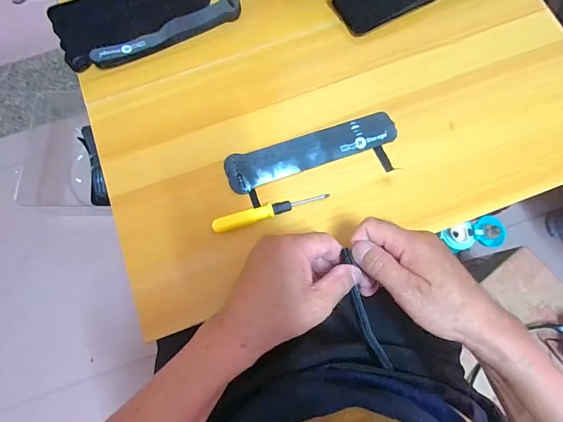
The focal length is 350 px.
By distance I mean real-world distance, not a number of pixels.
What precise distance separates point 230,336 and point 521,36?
0.50 metres

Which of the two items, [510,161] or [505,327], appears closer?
[505,327]

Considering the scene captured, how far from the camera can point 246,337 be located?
0.26m

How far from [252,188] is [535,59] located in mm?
383

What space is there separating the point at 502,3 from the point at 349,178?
31.6 cm

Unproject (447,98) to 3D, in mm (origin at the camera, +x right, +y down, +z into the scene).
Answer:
(200, -136, 427)

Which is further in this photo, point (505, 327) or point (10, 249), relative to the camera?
point (10, 249)

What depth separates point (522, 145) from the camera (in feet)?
1.36

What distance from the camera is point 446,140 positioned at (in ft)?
1.36

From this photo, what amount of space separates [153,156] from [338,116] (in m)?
0.22

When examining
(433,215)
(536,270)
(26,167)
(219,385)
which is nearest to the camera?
(219,385)

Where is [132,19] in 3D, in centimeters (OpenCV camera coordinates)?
(-19.2, -24.7, 44.4)

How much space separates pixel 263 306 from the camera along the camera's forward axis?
0.27 meters

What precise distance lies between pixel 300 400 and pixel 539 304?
1.628 feet

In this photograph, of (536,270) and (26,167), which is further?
(26,167)

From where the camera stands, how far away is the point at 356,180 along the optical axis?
401 mm

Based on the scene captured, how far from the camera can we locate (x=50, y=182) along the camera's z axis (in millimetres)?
904

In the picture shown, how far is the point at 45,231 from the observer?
881mm

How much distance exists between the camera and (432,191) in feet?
1.31

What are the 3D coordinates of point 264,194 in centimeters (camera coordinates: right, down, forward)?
(-1.9, -1.8, 39.6)

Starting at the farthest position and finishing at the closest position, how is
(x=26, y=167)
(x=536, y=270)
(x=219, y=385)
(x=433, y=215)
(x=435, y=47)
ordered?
1. (x=26, y=167)
2. (x=536, y=270)
3. (x=435, y=47)
4. (x=433, y=215)
5. (x=219, y=385)

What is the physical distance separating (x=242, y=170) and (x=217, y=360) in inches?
8.37

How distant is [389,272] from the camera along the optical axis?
288mm
